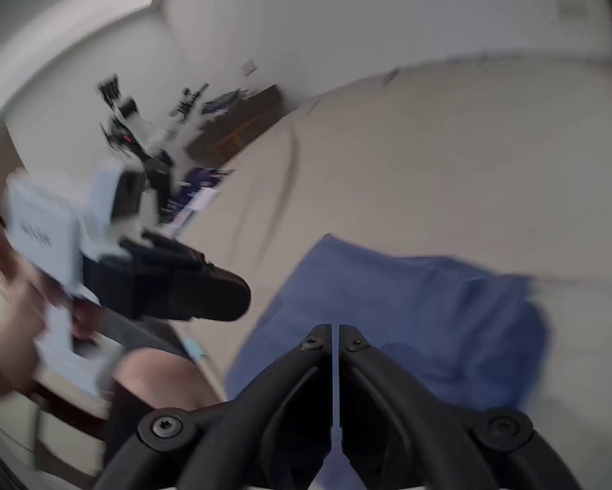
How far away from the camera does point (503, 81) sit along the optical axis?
31.6 centimetres

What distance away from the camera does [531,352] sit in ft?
0.324

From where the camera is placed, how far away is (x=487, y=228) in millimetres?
183

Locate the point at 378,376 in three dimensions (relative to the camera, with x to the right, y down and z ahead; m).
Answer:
(0.022, 0.042, 0.067)

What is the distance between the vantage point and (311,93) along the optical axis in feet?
5.126

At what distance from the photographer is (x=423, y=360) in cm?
14.9

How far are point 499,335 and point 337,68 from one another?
1.668 metres

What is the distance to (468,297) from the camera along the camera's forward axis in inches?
6.02

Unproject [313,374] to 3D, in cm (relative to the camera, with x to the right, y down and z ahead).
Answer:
(0.1, 4.5, 7.6)

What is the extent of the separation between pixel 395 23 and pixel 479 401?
4.878 ft

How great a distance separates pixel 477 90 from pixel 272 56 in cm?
165.1

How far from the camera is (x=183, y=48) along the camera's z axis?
1.731 m

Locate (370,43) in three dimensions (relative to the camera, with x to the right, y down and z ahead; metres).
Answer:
(0.332, -1.147, 1.002)

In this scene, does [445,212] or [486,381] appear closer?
[486,381]

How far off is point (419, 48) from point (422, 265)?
1331mm

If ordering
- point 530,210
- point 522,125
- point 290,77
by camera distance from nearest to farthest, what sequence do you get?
point 530,210 → point 522,125 → point 290,77

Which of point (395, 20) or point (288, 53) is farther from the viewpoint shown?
point (288, 53)

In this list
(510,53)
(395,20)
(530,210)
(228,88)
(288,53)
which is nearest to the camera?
(530,210)

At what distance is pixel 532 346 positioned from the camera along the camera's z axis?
0.100 meters

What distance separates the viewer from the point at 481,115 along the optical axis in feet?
0.949

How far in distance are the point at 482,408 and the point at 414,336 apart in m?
0.079

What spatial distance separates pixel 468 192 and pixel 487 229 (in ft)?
0.201

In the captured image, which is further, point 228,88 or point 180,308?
point 228,88
